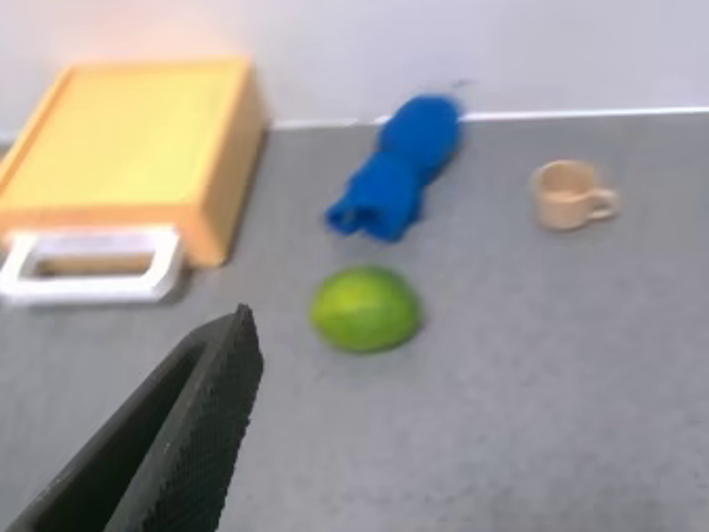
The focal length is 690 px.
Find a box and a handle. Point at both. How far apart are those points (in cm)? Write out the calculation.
Box: pixel (133, 152), depth ≈ 60.0 cm
Handle: pixel (26, 289), depth ≈ 55.9 cm
Offset in the image plane ≈ 14.4 cm
Depth offset = 60.0 - 55.9 = 4.1 cm
Straight-line distance = sqrt(offset in the image plane^2 + depth offset^2) = sqrt(14.4^2 + 4.1^2) = 15.0 cm
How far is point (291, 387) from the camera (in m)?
0.53
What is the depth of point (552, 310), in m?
0.56
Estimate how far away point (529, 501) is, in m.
0.47
